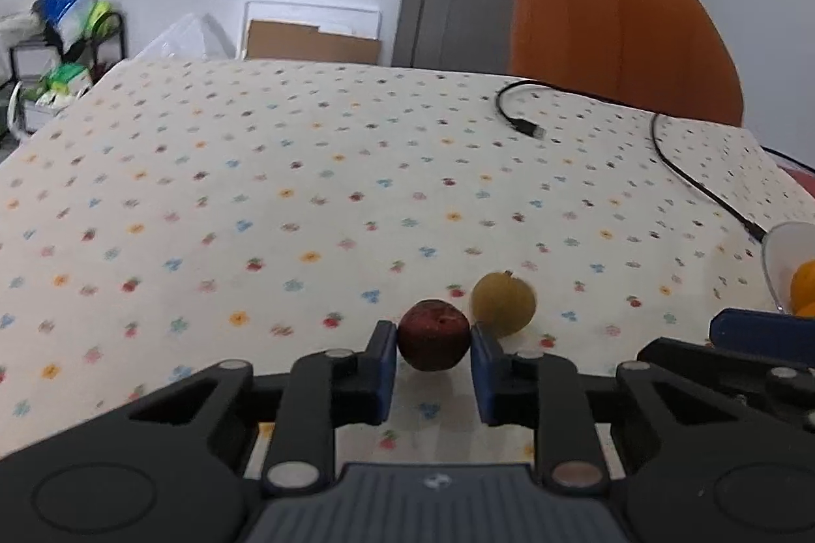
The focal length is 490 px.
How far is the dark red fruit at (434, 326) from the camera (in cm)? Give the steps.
Real size ≈ 2.3 cm
Opposite edges: (434, 299), (434, 370)
Apparent size = 370 - 299 = 71 px
Depth = focal length × real size / apparent size = 490 × 2.3 / 71 = 15.9 cm
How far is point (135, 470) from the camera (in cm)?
5.2
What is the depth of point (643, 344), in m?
0.203
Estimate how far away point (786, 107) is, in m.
0.962
